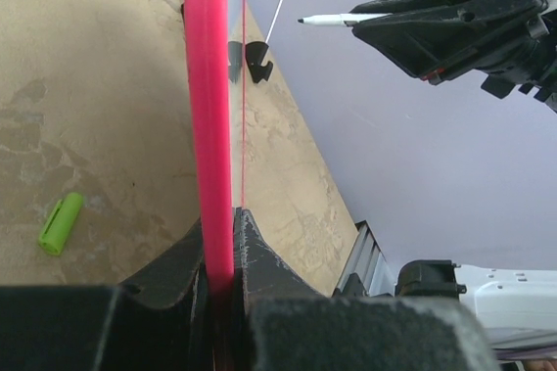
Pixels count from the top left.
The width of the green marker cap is 1.5 cm.
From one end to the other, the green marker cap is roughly 4.1 cm.
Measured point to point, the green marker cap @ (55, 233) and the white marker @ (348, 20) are 25.3 cm apart.
